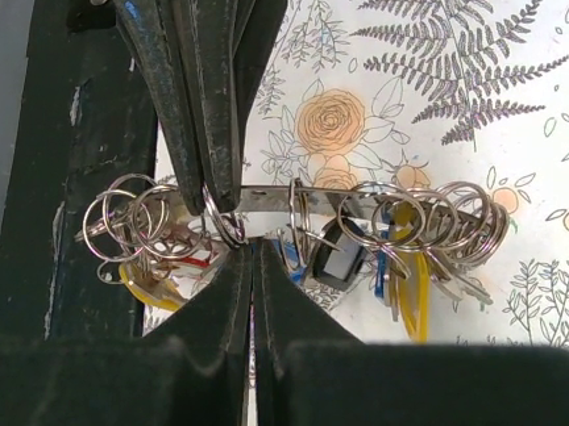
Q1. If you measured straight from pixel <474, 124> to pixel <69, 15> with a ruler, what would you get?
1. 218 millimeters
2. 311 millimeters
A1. 2

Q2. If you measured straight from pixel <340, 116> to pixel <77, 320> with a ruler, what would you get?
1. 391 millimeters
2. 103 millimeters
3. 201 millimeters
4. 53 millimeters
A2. 3

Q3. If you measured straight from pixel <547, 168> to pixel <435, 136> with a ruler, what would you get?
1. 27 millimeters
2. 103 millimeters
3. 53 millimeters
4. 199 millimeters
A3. 3

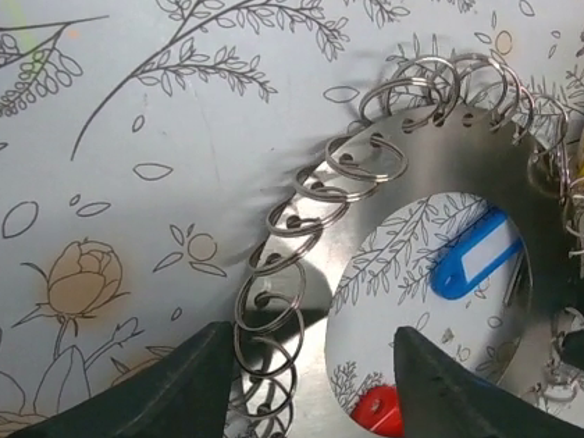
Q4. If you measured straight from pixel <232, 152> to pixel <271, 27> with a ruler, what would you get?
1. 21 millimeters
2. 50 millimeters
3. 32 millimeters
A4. 3

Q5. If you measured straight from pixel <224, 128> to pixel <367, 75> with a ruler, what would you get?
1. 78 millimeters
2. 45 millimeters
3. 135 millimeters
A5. 2

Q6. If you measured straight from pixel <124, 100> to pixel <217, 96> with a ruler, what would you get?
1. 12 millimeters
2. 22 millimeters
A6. 2

